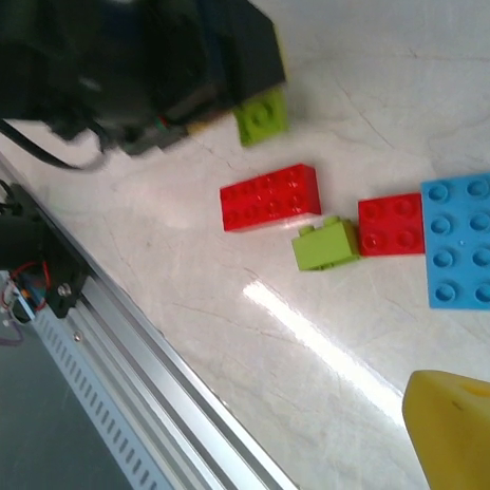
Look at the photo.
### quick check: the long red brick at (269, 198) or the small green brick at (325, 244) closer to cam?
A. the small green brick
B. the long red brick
A

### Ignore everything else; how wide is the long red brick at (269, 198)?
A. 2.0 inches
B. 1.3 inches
B

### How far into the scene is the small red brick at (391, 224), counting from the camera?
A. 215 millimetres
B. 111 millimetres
A

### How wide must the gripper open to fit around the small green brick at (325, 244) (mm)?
22 millimetres

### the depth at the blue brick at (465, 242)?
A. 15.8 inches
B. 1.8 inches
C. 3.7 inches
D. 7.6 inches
D

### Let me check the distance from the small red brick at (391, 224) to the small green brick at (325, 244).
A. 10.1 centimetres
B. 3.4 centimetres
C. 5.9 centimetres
B

